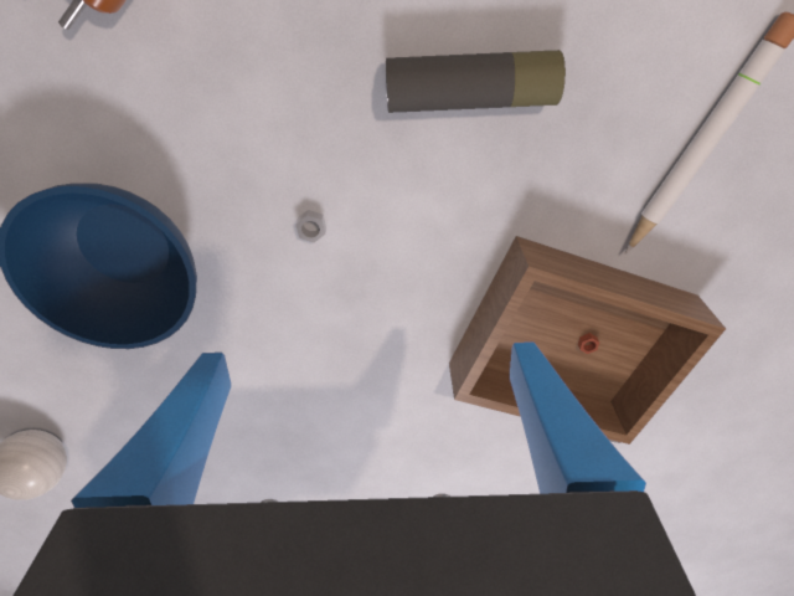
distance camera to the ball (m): 0.322
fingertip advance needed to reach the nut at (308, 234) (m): 0.113
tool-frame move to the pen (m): 0.147 right, then 0.045 up, then 0.107 forward
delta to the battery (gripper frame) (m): 0.040 right, then 0.065 up, then 0.094 forward
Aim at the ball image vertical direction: down
